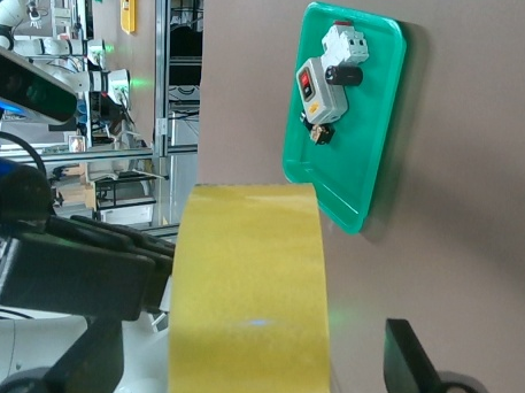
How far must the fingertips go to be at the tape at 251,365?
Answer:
about 0.031 meters
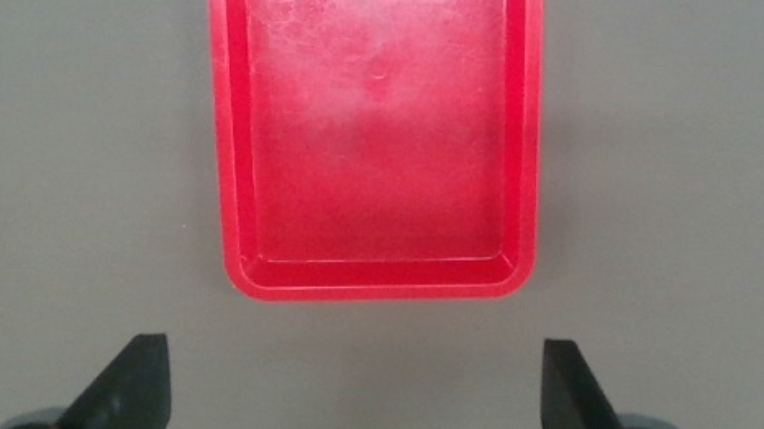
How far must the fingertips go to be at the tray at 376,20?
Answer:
about 0.396 meters
